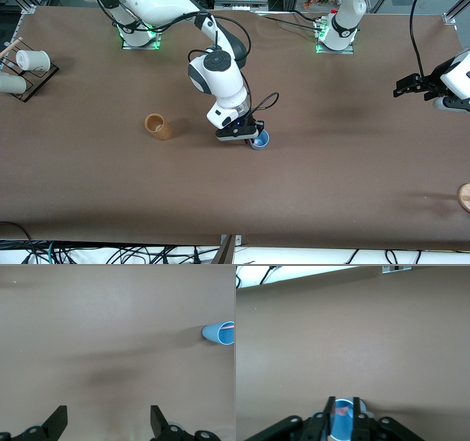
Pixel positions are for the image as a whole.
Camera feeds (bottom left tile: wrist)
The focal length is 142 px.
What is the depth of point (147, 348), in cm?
57.0
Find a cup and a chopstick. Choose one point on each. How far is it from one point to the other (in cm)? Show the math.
Cup: at (213, 333), depth ≈ 50.1 cm
Chopstick: at (227, 327), depth ≈ 50.9 cm
Gap across the image ≈ 5.9 cm
Depth gap = 50.9 − 50.1 = 0.8 cm
Distance = √(gap across the image² + depth gap²) = √(5.9² + 0.8²) = 6.0 cm
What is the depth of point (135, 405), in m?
0.633
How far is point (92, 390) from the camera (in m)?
0.602
